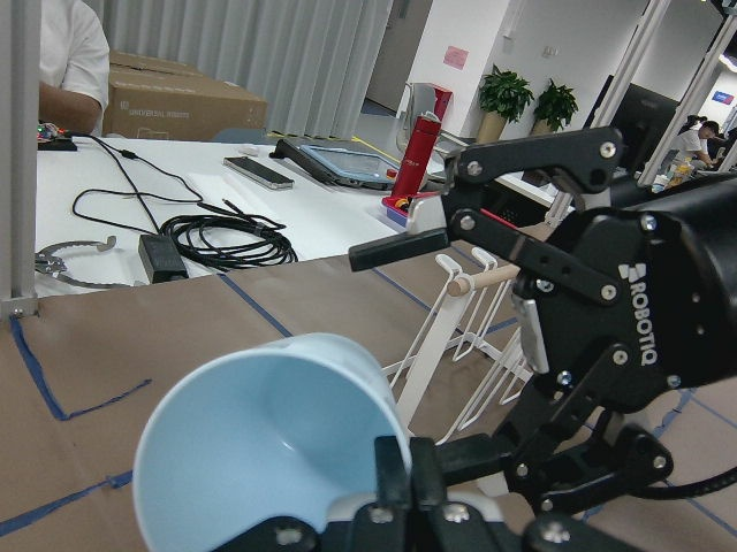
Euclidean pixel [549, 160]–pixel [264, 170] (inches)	45
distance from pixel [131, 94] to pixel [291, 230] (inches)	79
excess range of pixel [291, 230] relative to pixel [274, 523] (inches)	37
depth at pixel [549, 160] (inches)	8
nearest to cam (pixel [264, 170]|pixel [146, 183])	pixel [146, 183]
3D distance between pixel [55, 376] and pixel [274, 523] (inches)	17
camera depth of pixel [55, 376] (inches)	18
